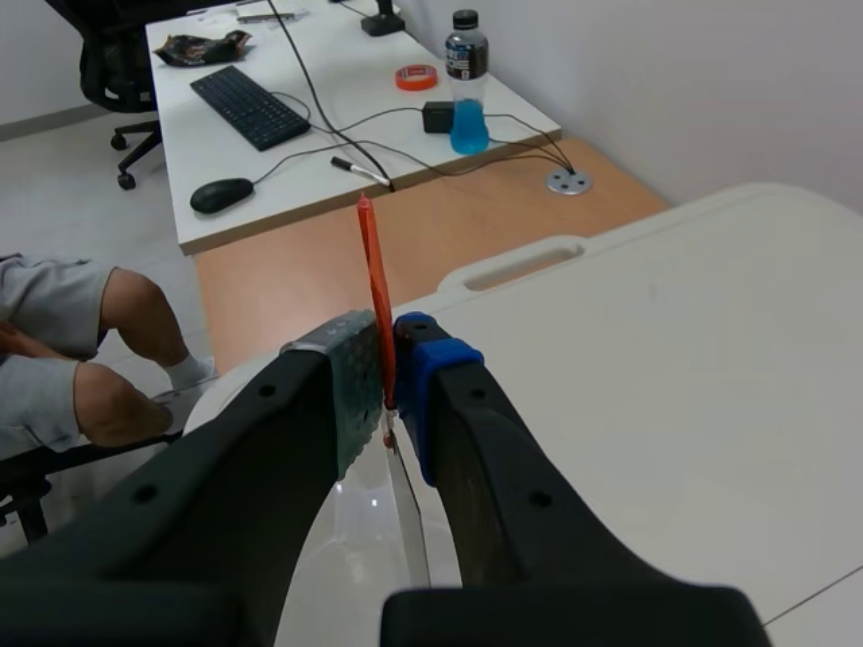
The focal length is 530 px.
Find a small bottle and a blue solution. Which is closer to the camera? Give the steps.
Small bottle: at (465, 43), depth ≈ 78.5 cm
Blue solution: at (468, 138), depth ≈ 91.6 cm
Compare the depths: 78.5 < 91.6
Closer: small bottle
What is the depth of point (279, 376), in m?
0.09
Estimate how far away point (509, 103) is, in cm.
103.0
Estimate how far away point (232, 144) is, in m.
1.01
